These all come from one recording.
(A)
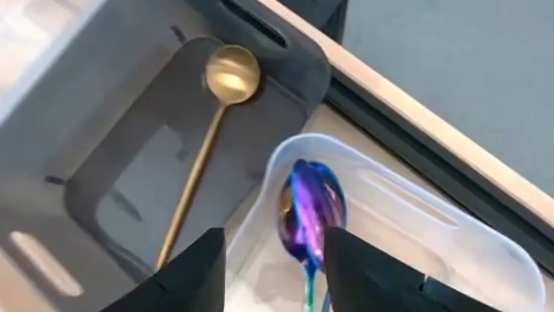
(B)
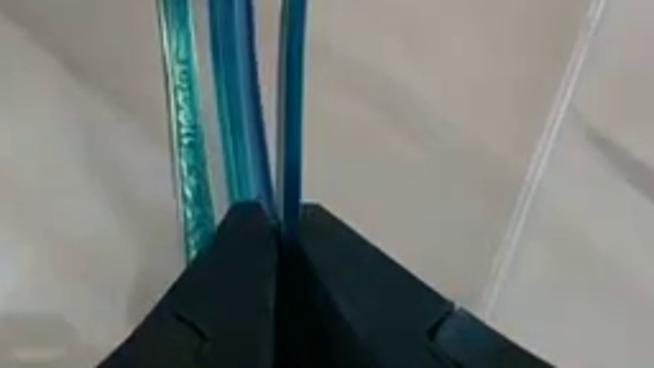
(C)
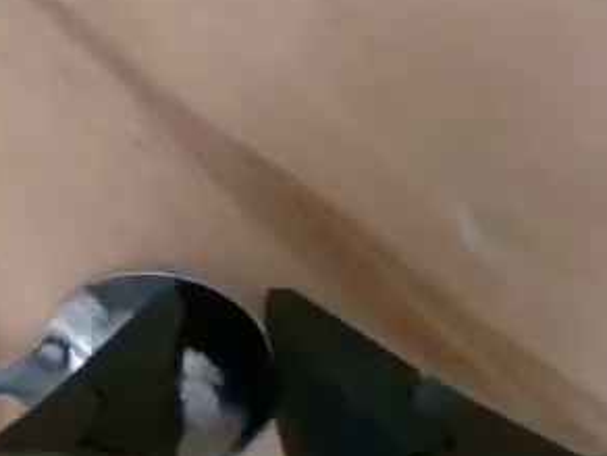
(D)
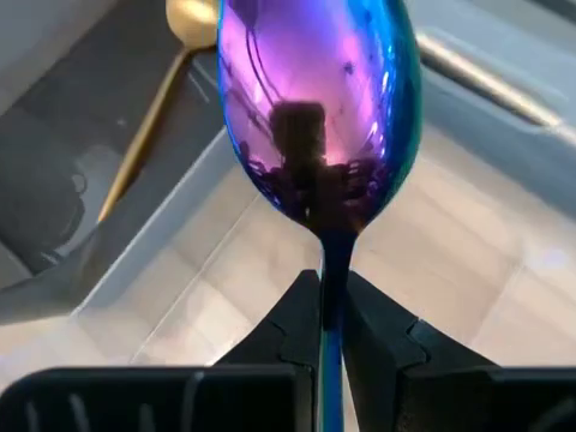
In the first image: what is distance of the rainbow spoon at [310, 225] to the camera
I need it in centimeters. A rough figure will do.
22
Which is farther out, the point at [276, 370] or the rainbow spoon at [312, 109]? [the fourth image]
rainbow spoon at [312, 109]
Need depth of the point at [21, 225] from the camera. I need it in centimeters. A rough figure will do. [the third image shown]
12
